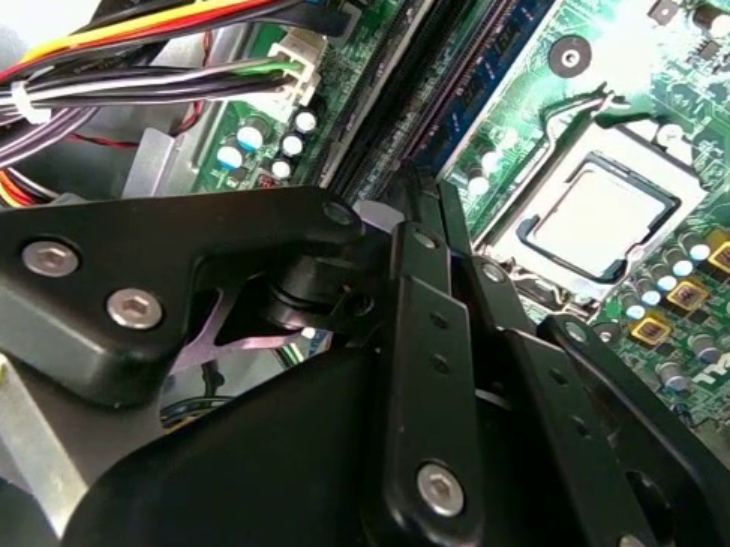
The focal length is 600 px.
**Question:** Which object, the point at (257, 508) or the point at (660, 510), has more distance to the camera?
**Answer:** The point at (660, 510) is further away.

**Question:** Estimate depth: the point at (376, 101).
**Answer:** Somewhere near 6.6 inches.

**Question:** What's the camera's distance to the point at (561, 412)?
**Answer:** 3.5 inches or so.

